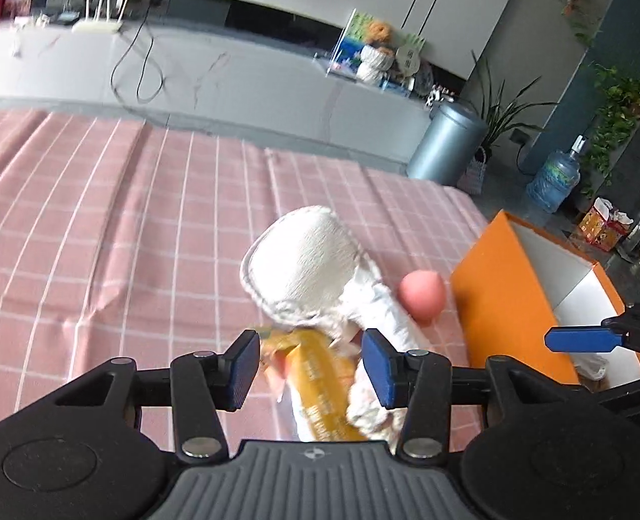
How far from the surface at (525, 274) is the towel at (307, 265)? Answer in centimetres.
approximately 20.9 centimeters
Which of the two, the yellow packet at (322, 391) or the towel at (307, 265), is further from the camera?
the towel
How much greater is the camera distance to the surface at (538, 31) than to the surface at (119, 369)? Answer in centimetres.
approximately 143.5 centimeters
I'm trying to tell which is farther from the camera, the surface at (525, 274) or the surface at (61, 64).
the surface at (61, 64)
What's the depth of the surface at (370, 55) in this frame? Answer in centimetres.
approximately 141.4 centimeters
